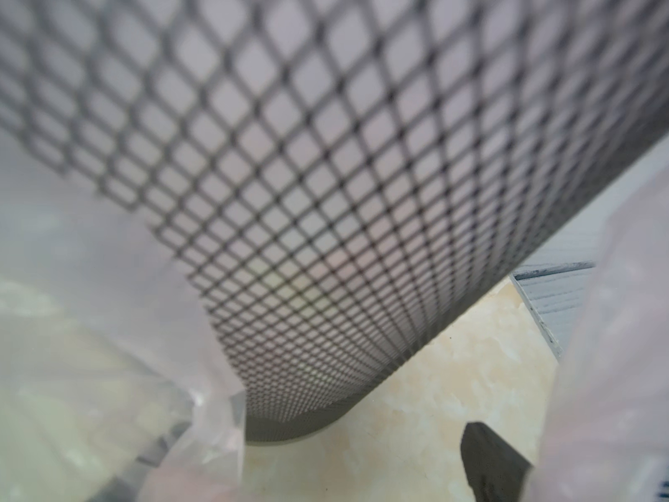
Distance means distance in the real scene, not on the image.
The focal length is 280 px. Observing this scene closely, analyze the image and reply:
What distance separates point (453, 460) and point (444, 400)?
0.119ft

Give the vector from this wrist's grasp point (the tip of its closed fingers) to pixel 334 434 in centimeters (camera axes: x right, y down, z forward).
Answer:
(0.1, 6.0, 9.0)

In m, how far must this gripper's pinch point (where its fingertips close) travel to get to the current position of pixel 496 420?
0.186

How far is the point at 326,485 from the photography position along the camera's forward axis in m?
0.165

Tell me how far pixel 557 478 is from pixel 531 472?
27 mm

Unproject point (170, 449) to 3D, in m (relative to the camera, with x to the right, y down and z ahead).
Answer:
(-0.045, 0.051, 0.074)

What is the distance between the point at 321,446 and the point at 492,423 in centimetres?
13.2

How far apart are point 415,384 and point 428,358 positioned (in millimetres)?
26

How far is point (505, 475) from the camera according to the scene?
70 mm

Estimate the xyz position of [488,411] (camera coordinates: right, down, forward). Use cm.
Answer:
(11.9, 11.6, 21.6)

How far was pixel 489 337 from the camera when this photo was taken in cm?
26.1

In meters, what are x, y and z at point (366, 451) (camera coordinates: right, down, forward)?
(0.021, 0.123, 0.181)

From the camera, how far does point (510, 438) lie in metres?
0.207

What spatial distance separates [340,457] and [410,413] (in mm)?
60

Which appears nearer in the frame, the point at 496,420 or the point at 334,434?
the point at 334,434

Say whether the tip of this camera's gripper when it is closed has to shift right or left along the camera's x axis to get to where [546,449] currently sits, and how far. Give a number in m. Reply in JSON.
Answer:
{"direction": "right", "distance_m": 0.072}

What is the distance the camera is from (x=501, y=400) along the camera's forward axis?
0.734ft

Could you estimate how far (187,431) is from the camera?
3.92 inches

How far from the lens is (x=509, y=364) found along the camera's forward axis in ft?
0.813

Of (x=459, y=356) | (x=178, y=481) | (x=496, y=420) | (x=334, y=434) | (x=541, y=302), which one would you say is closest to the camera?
(x=178, y=481)

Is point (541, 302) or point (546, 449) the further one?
point (541, 302)

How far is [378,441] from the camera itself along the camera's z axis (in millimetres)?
186

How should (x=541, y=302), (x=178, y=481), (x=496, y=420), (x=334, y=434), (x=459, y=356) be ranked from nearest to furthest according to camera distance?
(x=178, y=481), (x=334, y=434), (x=496, y=420), (x=459, y=356), (x=541, y=302)

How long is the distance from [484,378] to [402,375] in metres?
0.073

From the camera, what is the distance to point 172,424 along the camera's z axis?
0.348ft

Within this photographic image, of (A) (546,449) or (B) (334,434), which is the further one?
(B) (334,434)
